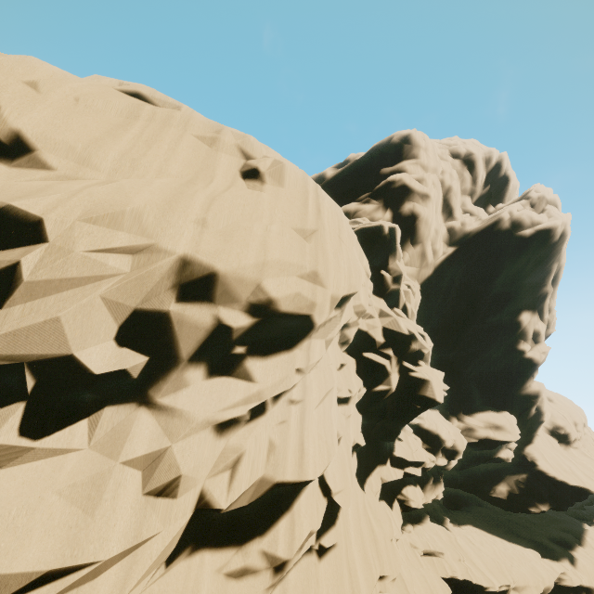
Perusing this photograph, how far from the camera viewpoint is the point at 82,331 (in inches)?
185

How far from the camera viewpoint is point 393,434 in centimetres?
1549

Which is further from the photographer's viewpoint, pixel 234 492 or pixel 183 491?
pixel 234 492

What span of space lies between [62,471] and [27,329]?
2.25 meters

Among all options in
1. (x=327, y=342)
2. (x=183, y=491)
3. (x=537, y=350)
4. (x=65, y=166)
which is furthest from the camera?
(x=537, y=350)

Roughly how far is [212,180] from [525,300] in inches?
1324

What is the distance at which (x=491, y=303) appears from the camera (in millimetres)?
28141

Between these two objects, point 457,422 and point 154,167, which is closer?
point 154,167

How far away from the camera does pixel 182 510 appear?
5.22 metres

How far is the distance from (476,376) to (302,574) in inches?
1149

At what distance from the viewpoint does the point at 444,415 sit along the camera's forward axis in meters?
27.1

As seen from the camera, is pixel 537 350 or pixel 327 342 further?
pixel 537 350

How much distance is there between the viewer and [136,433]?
5.14 meters

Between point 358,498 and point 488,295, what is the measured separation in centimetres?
2385

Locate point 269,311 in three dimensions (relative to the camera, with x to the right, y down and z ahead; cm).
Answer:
(-60, 32, 651)

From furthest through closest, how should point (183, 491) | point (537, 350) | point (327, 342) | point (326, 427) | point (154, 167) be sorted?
point (537, 350) > point (327, 342) > point (326, 427) > point (154, 167) > point (183, 491)

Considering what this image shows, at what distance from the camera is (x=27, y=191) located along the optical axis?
5.34 m

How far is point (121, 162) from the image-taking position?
22.5ft

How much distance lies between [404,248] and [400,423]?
1307cm

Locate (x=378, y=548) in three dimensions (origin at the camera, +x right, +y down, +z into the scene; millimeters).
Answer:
(3115, 9664, 11391)

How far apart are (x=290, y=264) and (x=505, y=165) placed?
1392 inches

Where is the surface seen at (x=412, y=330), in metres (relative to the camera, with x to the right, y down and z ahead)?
(5.75, 1.69, 14.79)

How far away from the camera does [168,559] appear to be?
17.4 ft
